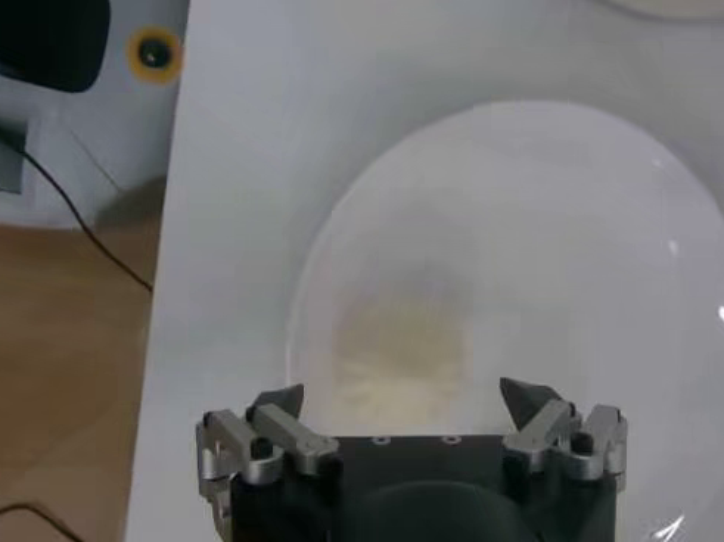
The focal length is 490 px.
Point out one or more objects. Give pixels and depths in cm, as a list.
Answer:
- plate (600, 251): 32.1 cm
- bun (401, 355): 30.6 cm

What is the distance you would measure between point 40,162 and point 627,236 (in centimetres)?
80.4

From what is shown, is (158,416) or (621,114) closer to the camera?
(158,416)

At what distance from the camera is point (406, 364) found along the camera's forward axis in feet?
1.007

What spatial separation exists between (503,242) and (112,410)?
3.192 ft

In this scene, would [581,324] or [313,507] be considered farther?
[581,324]

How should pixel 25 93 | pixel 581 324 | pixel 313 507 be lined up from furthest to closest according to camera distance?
pixel 25 93
pixel 581 324
pixel 313 507

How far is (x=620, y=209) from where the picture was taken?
1.042 feet

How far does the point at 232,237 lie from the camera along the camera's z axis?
0.298 meters

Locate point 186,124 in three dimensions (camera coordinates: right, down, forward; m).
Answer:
(-0.104, -0.087, 0.294)

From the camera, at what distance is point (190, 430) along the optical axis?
0.296 meters

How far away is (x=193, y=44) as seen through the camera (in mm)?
293

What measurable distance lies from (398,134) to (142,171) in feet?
2.099

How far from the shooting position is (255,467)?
146 mm

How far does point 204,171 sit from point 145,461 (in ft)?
0.583

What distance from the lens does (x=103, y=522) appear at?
1015mm

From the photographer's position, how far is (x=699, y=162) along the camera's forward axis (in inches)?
13.17

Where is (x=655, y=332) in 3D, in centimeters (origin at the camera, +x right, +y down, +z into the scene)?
(20.4, 4.2, 32.6)
